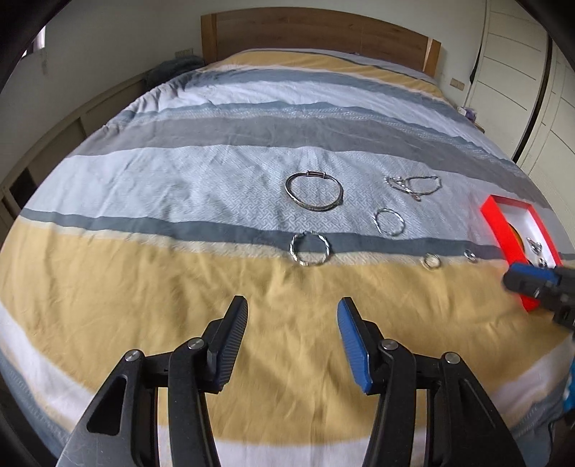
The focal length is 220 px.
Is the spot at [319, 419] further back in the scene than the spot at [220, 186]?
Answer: no
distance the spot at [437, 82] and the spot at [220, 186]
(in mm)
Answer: 2141
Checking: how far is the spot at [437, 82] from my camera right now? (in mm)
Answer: 1221
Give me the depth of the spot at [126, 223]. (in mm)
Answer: 213
